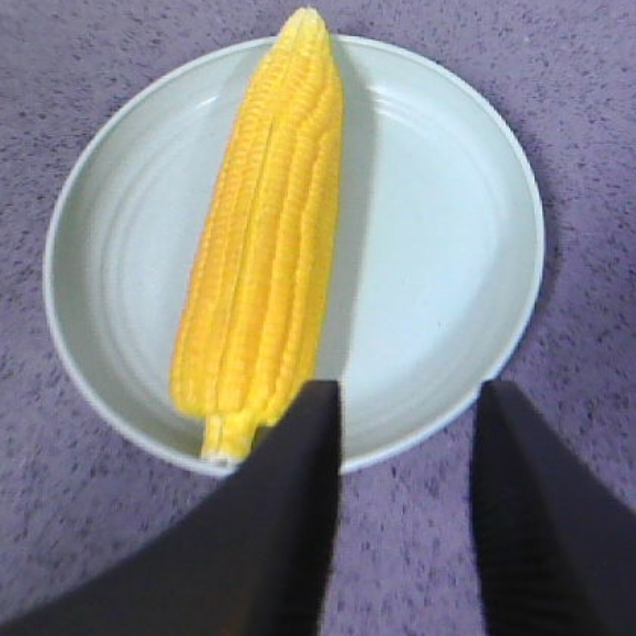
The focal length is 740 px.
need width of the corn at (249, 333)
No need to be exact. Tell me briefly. Something like 5 centimeters.
